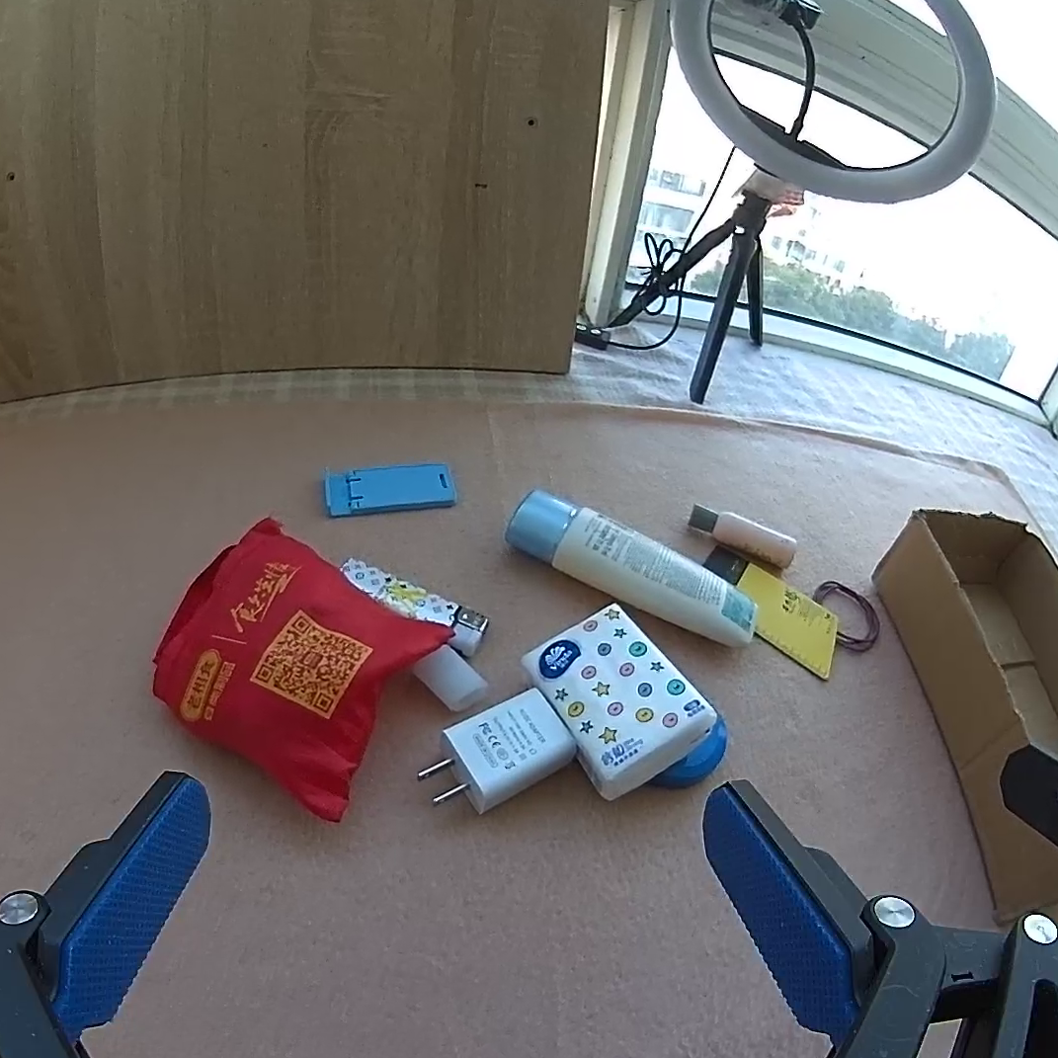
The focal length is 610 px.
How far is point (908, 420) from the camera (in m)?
0.52
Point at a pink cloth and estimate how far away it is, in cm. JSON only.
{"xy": [356, 965], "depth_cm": 20.0}
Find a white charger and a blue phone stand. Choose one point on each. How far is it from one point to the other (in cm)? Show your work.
White charger: at (504, 750), depth ≈ 23.9 cm
Blue phone stand: at (390, 491), depth ≈ 35.6 cm
Difference in the image plane ≈ 13.8 cm
Depth difference = 35.6 - 23.9 = 11.7 cm
Straight-line distance = √(difference in the image plane² + depth difference²) = √(13.8² + 11.7²) = 18.1 cm
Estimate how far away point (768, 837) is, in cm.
8.5
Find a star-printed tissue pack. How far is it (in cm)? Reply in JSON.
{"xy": [617, 698], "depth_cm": 24.1}
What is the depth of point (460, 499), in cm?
36.3
